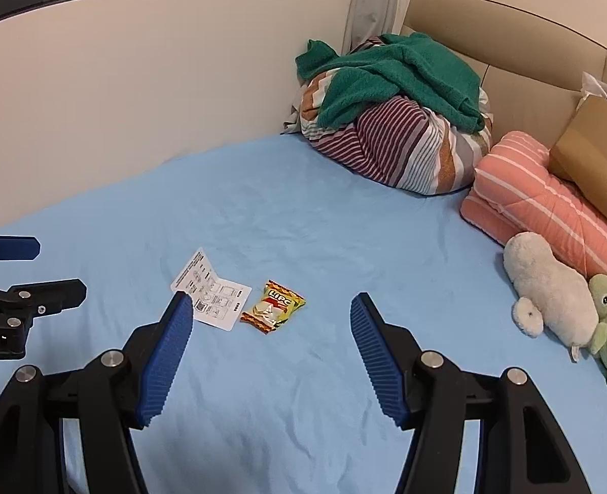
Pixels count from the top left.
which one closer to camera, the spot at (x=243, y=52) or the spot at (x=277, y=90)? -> The spot at (x=243, y=52).
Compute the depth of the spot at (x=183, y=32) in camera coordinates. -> 60.3 centimeters.
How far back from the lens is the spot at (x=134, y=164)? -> 72.9 centimeters.
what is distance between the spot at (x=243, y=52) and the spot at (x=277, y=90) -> 18.2 centimeters.
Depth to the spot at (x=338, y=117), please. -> 78.5 centimeters.
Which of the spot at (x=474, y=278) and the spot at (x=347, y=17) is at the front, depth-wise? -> The spot at (x=474, y=278).
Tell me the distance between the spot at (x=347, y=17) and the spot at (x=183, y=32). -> 61.6 centimeters.
